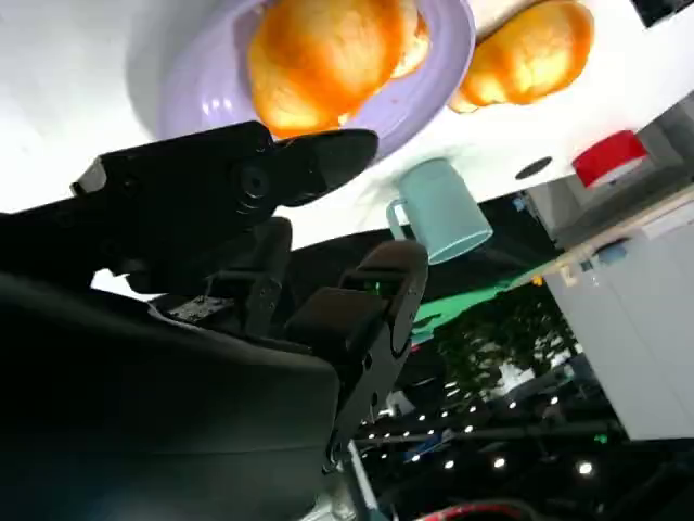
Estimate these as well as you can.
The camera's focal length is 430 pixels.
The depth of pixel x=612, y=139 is 614 mm.
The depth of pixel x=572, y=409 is 4261 mm.
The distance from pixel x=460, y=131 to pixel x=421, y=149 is 41 mm.
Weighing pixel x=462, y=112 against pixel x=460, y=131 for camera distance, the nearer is pixel x=462, y=112.
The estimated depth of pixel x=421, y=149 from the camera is 418 mm.
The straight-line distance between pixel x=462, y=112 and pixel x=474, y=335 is 3905 mm.
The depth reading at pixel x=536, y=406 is 4430 mm.
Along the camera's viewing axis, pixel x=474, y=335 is 3996 mm out.
